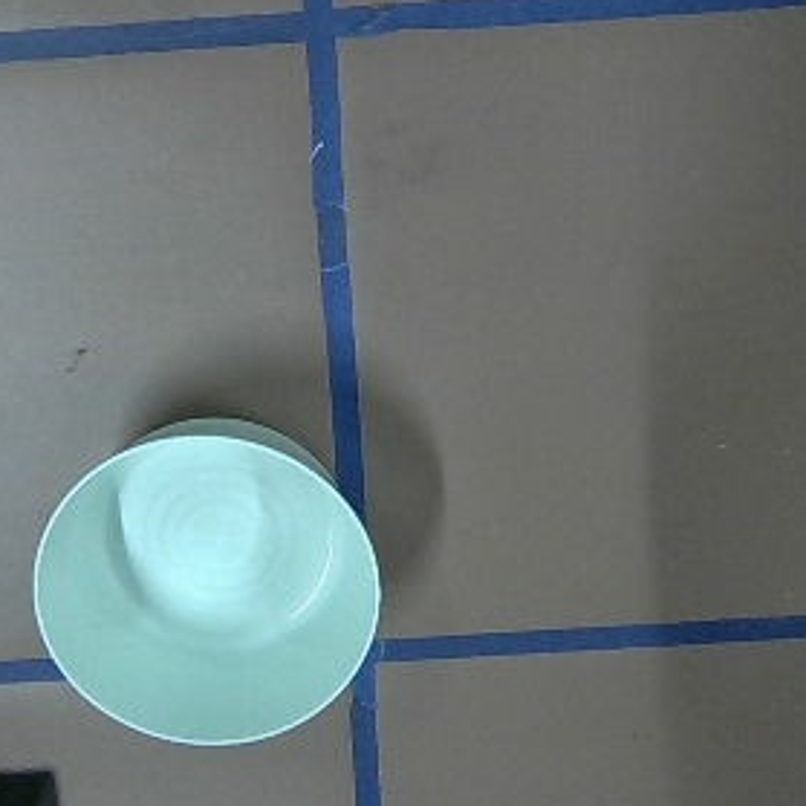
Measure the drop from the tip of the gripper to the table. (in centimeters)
32 cm

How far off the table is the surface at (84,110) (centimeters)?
0 cm

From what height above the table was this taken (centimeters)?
45 cm

